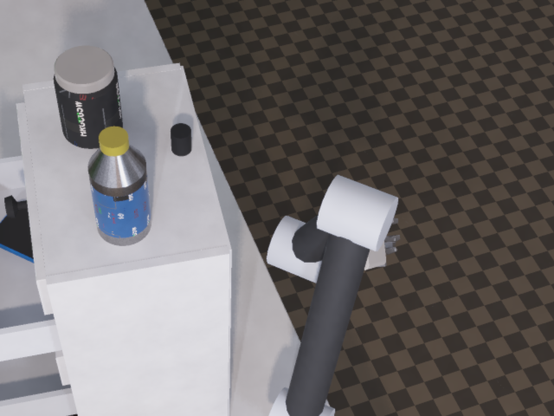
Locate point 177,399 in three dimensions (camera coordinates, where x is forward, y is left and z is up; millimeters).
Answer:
(1340, 134, -256)

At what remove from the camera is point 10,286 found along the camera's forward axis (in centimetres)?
126.5

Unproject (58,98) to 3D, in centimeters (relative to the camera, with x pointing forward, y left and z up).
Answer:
(114.5, 25.1, 12.6)

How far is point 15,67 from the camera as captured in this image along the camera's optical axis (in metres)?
1.887

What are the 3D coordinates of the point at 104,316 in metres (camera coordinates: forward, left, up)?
(1.147, 0.198, -0.125)

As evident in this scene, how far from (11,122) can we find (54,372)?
59.1 centimetres

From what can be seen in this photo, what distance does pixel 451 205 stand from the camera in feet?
8.713

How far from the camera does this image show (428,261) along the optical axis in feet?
8.332

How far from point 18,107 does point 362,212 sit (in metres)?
0.462

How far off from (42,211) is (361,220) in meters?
0.361

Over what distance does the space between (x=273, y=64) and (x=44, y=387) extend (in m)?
1.761

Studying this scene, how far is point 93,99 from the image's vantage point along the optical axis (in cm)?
112.8

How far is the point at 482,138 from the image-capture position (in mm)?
2813

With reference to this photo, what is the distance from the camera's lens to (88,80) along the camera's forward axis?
111.7cm

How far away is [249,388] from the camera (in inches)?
58.53

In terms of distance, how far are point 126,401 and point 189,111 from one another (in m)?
0.391

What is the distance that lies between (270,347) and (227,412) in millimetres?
160

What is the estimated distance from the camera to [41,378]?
1.372 metres
